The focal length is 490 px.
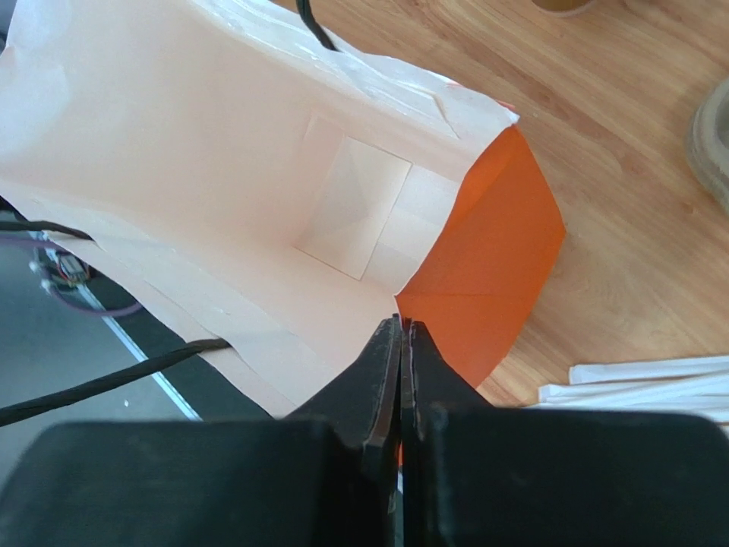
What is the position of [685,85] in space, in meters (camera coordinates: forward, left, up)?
(0.340, -0.236, 0.138)

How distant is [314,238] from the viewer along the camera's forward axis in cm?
41.0

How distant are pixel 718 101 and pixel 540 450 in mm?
328

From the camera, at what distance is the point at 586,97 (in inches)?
14.40

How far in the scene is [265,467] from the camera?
0.03 m

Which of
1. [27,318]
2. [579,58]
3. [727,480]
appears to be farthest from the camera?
[27,318]

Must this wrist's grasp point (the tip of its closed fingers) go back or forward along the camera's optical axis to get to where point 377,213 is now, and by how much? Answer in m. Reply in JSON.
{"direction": "forward", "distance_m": 0.242}

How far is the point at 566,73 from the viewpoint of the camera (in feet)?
1.22

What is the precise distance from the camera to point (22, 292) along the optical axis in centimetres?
58.3

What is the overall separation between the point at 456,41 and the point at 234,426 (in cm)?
43.2

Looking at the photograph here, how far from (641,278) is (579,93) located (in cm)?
15.0

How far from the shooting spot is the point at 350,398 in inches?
3.38

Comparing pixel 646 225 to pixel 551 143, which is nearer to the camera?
pixel 646 225

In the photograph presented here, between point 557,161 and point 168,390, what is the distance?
0.43m

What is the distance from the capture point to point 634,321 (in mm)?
352

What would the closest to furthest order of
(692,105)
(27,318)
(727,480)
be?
(727,480), (692,105), (27,318)

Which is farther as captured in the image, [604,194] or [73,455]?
[604,194]

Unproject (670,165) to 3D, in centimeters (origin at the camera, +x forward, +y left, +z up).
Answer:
(34.4, -22.6, 7.9)

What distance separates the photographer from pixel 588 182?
1.198 ft

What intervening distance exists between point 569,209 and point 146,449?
383mm

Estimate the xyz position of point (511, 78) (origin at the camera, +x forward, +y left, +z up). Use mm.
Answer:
(387, -119, 158)

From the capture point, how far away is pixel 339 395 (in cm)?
8.8

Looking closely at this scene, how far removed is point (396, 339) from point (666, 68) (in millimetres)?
354

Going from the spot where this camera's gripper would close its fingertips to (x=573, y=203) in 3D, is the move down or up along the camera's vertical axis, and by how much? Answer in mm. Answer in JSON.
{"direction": "up", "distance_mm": 71}

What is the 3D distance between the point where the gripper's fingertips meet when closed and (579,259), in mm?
269

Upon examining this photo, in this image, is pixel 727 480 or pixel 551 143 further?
pixel 551 143

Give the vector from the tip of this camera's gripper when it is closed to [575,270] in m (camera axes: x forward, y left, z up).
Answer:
(0.219, -0.154, 0.019)
